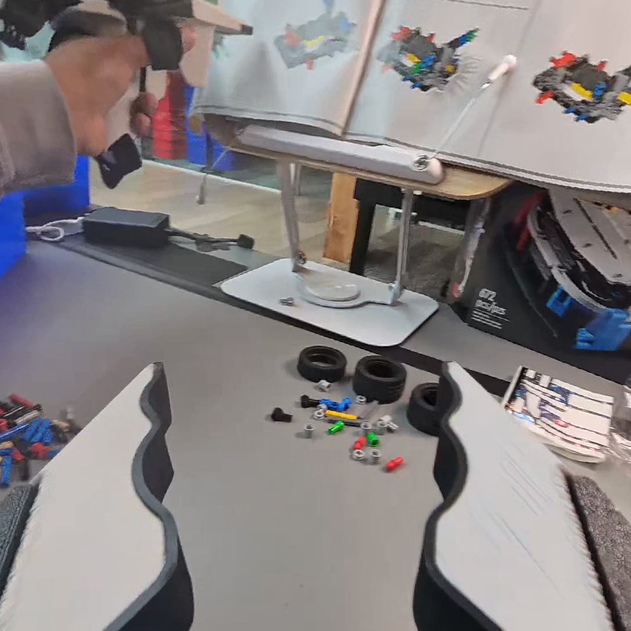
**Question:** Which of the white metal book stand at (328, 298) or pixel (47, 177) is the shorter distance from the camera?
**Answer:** Pixel (47, 177), I think.

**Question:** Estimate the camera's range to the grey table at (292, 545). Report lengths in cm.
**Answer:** I'd say 23.8 cm.

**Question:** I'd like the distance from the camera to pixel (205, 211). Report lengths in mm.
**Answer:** Close to 3662 mm.

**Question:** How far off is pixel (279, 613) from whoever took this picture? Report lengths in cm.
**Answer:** The depth is 20.0 cm.

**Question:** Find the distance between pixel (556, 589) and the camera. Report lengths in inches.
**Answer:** About 2.5 in.

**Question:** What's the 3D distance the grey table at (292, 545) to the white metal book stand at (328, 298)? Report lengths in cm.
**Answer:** Straight line: 33.5 cm.

